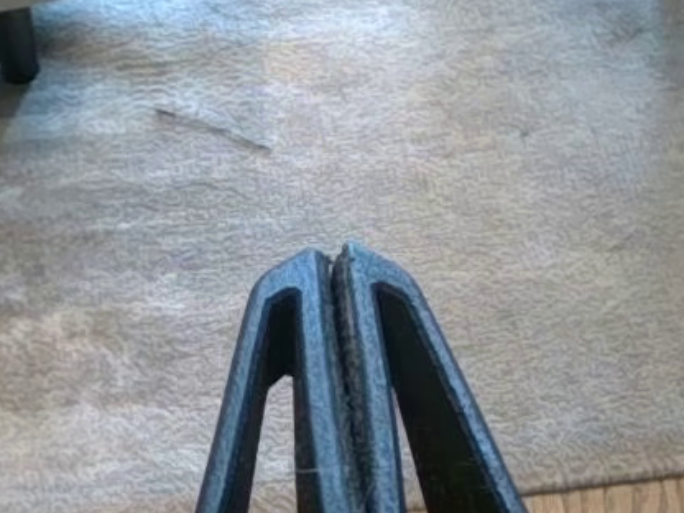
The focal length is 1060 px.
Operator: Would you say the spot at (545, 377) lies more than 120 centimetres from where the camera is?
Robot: no
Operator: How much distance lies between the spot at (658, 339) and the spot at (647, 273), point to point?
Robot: 5.9 centimetres
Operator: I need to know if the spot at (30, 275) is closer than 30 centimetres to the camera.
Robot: no
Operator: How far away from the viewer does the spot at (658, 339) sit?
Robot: 82.6 centimetres
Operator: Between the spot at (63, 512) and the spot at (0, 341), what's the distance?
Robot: 15.4 centimetres
